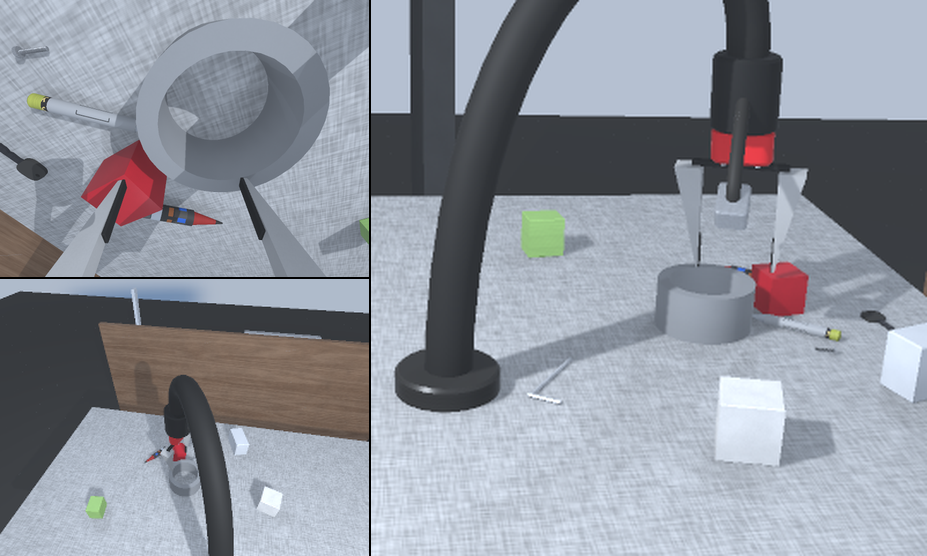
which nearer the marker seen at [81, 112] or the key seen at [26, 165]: The marker
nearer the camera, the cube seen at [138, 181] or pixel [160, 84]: Pixel [160, 84]
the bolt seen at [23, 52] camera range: 4.7 in
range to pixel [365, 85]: 5.1 in
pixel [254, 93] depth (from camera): 5.3 in
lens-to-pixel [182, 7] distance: 4.3 in
